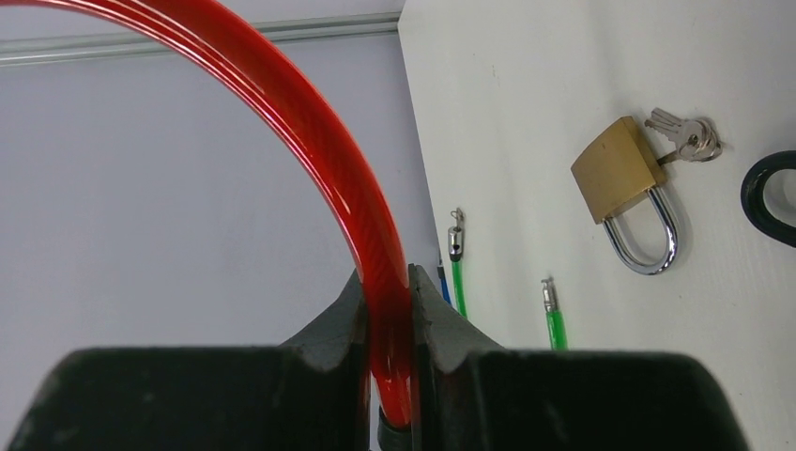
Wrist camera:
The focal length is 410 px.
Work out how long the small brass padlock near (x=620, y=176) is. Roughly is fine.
About 4 inches
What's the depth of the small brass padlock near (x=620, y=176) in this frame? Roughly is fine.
About 11 inches
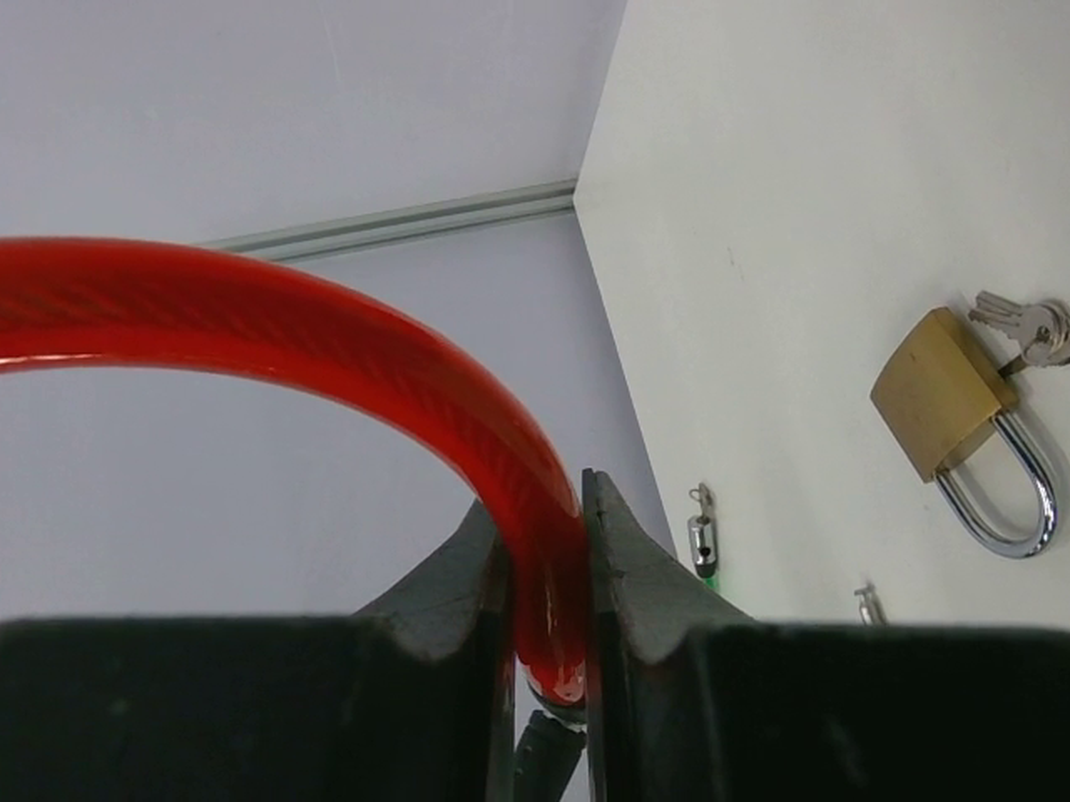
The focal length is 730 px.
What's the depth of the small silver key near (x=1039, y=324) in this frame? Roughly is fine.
About 10 inches
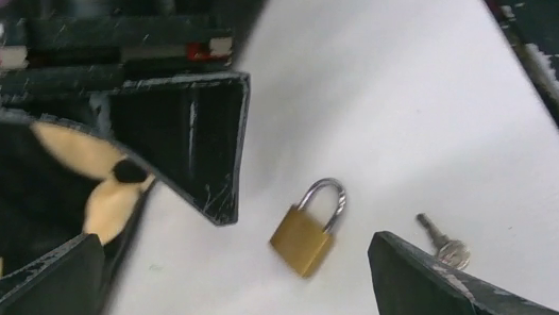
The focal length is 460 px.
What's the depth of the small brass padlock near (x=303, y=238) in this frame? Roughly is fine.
About 11 inches
